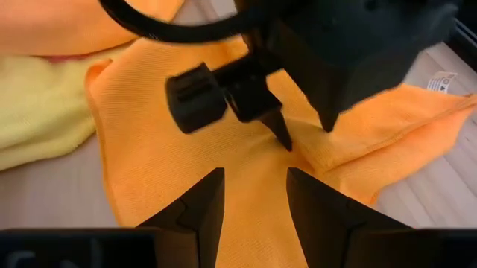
Straight-line range from the fingertips to the white label at <443, 80>: 325mm.
